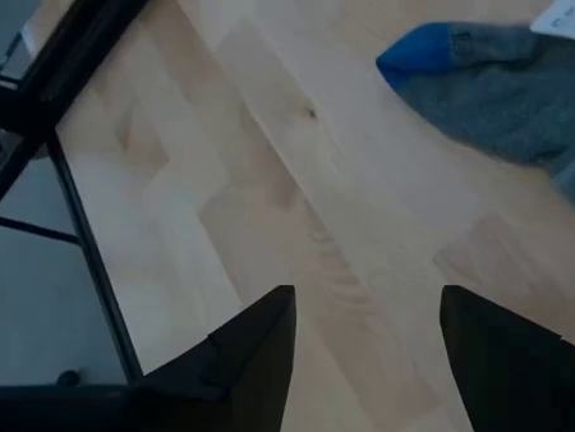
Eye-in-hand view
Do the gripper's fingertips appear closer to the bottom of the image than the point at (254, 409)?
no
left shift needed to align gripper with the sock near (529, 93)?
no
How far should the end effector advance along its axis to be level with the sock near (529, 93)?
13.4 centimeters
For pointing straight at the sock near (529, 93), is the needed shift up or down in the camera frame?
up
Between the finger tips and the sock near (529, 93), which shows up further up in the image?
the sock near (529, 93)
